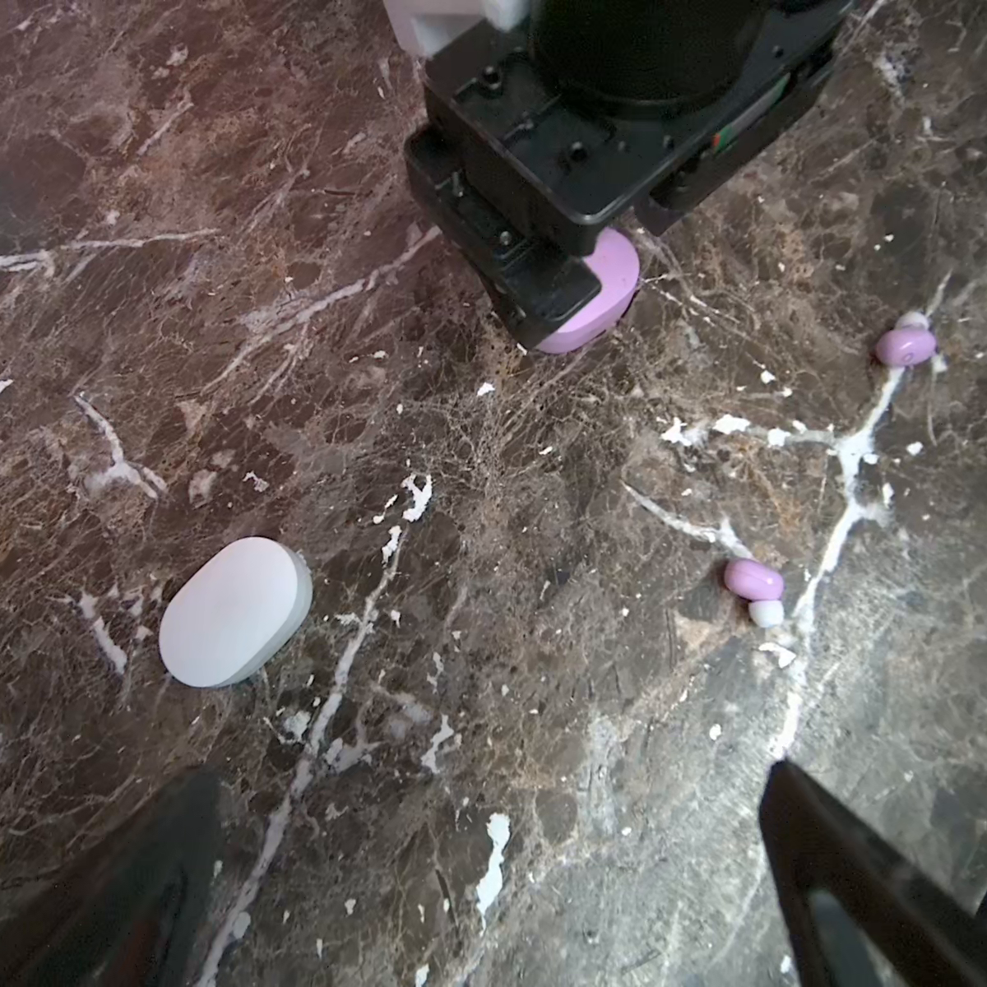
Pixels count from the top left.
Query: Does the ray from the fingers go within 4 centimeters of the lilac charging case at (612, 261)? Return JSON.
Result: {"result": false}
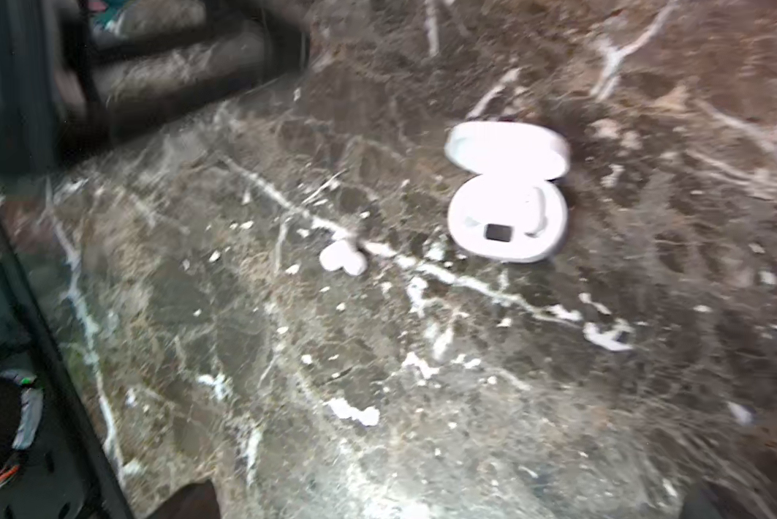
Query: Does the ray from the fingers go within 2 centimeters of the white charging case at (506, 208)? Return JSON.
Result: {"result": false}
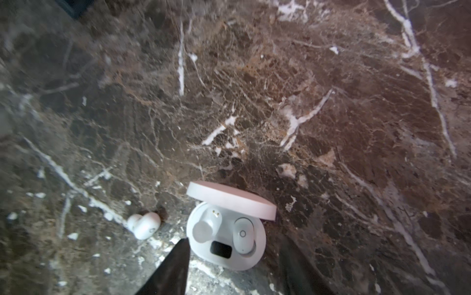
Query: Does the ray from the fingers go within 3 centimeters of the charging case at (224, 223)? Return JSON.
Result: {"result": true}
